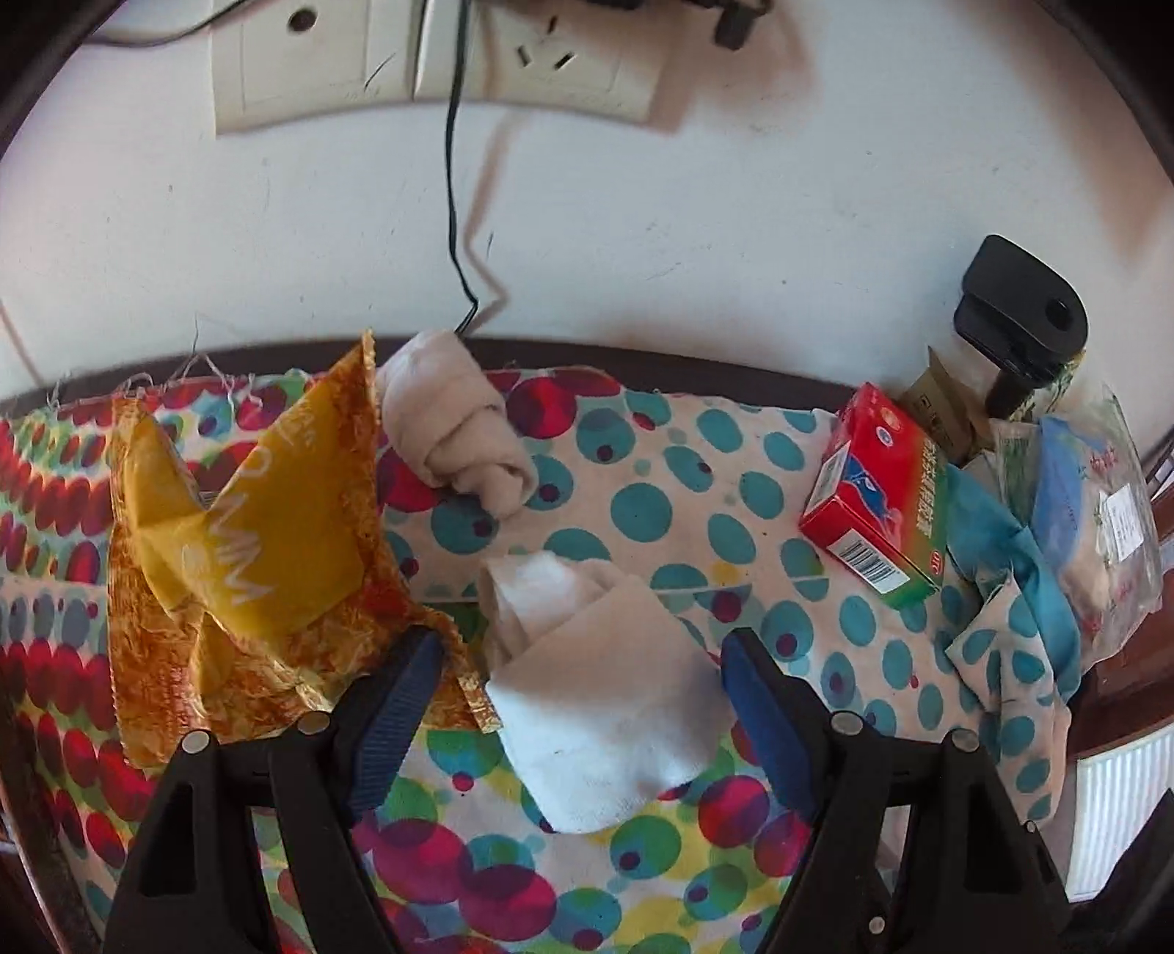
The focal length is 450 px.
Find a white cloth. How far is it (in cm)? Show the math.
Position in the image: (446, 422)
Opposite edges: (409, 467), (501, 397)
Span in the image = sqrt((501 - 409)^2 + (467 - 397)^2) = 116 px
True span ≈ 3.8 cm
Depth = focal length * true span / span in the image = 450 * 3.8 / 116 = 14.7 cm
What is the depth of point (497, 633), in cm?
11.5
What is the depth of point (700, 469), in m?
0.193
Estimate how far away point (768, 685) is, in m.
0.083
